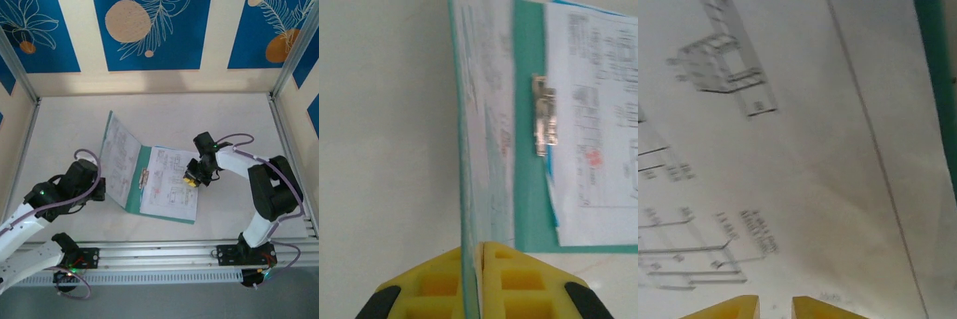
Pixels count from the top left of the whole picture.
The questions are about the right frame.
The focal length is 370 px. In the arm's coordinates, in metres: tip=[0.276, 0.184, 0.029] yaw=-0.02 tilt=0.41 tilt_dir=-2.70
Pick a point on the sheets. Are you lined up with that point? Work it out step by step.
Sheets: pixel (708, 144)
Spot straight below the gripper: (793, 275)
Gap right in the image: about -0.023 m
Gap up in the image: about 0.038 m
Image right, in the arm's axes = (cos(yaw), sin(yaw)) = (cos(-0.02), sin(-0.02)) = (1.000, -0.020)
Image up, in the arm's axes = (-sin(yaw), cos(yaw)) = (0.020, 1.000)
Move = gap right * image right + gap up * image up = -0.023 * (1.000, -0.020) + 0.038 * (0.020, 1.000) = (-0.022, 0.038) m
Target = tip + move = (0.276, 0.184) + (-0.022, 0.038) = (0.254, 0.222) m
Length of the move = sqrt((-0.022)^2 + 0.038^2) = 0.044 m
Lined up (within 0.02 m)? 0.044 >= 0.02, so no
